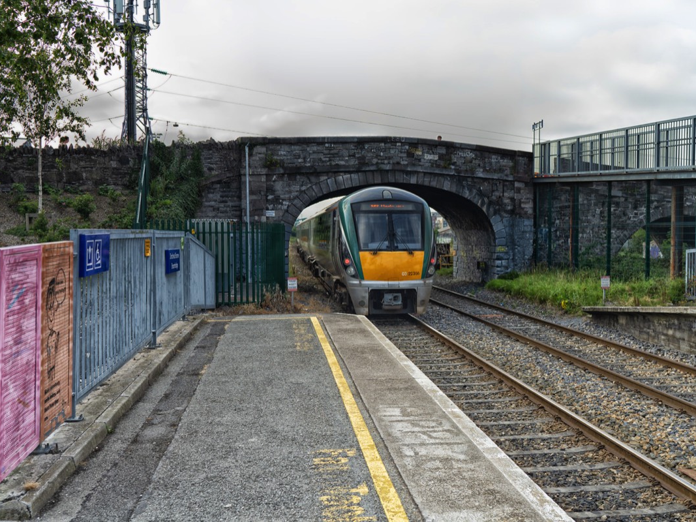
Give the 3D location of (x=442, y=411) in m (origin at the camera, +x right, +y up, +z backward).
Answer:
(0.90, -1.43, -5.91)

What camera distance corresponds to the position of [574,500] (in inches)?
185

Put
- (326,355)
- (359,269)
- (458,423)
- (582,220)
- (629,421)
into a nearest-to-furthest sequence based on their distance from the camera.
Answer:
(458,423), (629,421), (326,355), (359,269), (582,220)

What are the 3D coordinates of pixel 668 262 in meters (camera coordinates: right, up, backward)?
(9.19, -0.05, -17.58)

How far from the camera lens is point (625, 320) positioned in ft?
42.6

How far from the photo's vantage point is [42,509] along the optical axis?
13.0 feet

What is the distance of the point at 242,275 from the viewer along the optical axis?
16430mm

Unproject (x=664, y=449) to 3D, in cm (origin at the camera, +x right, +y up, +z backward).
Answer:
(300, -179, -583)

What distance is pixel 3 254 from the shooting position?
388 centimetres

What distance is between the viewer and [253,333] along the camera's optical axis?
10776mm

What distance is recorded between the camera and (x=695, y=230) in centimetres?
1610

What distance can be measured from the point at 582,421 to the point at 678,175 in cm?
1260

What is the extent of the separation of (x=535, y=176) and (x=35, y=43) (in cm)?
1873

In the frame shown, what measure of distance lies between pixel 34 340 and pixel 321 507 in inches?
92.0

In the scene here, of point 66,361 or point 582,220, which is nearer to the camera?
point 66,361

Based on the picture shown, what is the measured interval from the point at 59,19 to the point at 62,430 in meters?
8.44

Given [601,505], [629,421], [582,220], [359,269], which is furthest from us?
[582,220]

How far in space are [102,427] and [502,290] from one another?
60.1ft

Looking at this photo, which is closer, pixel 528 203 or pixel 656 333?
pixel 656 333

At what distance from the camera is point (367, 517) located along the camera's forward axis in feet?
12.4

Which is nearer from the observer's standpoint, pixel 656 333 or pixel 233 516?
pixel 233 516

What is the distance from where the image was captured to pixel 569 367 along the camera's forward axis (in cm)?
941

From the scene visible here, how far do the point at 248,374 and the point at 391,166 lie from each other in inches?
634
